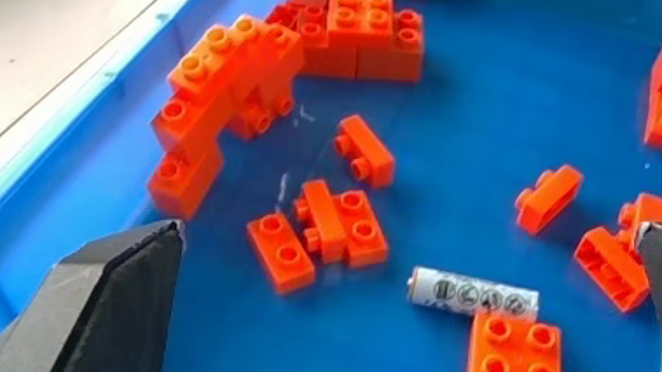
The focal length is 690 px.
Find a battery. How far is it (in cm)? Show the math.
Pixel: (432, 287)
Opposite edges: (407, 283), (537, 310)
Span in pixels = √((537 − 407)² + (310 − 283)²) = 133 px
Actual span ≈ 4.6 cm
Depth = focal length × actual span ÷ span in pixels = 690 × 4.6 ÷ 133 = 23.9 cm
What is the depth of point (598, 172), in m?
0.30
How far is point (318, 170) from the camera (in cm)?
29.4
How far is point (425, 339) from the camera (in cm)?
24.6
